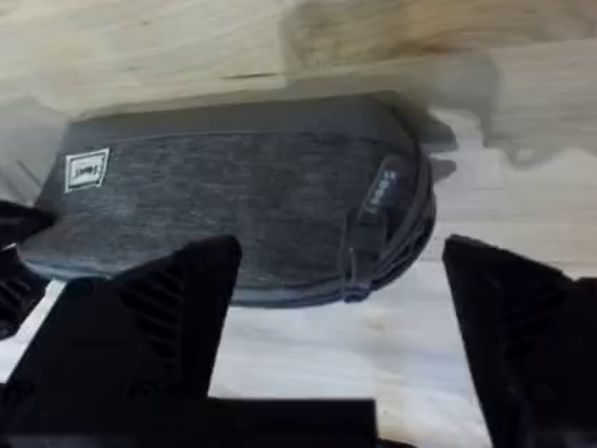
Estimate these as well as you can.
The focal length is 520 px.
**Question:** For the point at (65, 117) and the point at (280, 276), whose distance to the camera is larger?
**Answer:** The point at (65, 117)

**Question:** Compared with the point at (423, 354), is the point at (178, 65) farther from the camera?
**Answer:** No

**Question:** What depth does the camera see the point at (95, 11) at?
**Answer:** Roughly 26.7cm

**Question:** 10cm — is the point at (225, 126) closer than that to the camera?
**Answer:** No

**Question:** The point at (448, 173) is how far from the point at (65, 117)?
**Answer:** Roughly 23.9cm

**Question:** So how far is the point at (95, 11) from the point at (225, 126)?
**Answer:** Roughly 9.1cm

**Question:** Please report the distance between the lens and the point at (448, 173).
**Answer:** Roughly 26.0cm

